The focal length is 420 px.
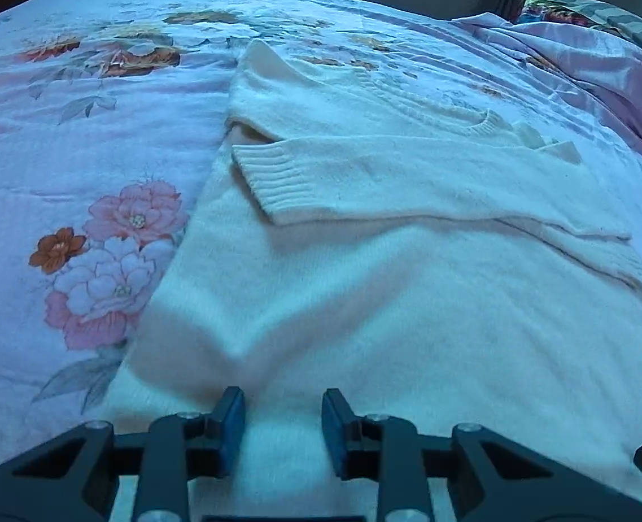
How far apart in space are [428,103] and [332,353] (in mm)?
368

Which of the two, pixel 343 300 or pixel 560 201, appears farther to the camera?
pixel 560 201

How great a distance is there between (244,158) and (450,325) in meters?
0.16

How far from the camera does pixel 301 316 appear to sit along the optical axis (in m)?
0.19

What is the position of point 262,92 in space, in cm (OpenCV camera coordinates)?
(-4.7, -14.5, 33.9)

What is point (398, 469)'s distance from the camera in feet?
0.24

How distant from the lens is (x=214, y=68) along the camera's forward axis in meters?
0.41

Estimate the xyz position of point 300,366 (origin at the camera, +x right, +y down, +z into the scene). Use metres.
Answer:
(-0.008, 0.043, 0.170)

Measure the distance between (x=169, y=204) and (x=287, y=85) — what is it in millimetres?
196

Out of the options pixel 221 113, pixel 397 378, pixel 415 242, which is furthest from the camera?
pixel 221 113

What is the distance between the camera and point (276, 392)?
159 mm

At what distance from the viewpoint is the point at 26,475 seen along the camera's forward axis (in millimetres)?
61

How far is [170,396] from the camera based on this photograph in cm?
14.5

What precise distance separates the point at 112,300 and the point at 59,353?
0.04 meters

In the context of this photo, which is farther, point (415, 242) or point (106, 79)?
point (106, 79)

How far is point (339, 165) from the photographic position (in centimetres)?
28.5

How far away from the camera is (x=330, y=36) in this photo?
597mm

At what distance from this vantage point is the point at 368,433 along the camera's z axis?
4.14 inches

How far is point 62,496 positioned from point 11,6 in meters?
2.51

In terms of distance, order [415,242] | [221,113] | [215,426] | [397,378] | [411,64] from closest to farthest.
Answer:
[215,426] < [397,378] < [415,242] < [221,113] < [411,64]

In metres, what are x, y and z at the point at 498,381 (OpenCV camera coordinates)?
(0.090, 0.057, 0.190)

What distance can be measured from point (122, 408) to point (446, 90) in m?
0.53

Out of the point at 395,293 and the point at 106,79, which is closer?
the point at 395,293
